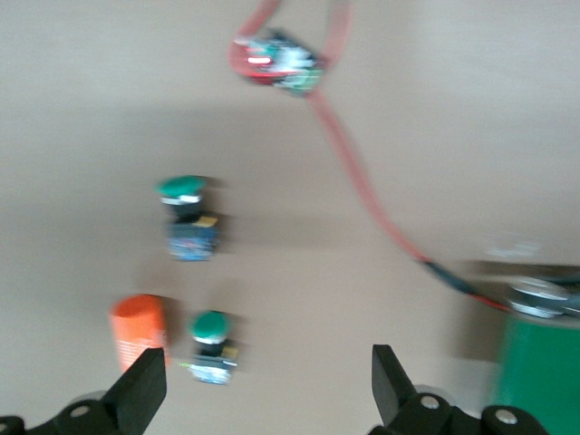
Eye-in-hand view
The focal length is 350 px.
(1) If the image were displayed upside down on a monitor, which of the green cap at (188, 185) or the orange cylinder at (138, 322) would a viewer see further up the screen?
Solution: the orange cylinder
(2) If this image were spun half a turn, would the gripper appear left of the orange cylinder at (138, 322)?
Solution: yes
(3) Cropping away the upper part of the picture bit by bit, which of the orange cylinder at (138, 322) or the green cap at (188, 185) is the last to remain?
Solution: the orange cylinder
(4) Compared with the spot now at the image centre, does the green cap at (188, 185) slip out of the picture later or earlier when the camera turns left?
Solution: later
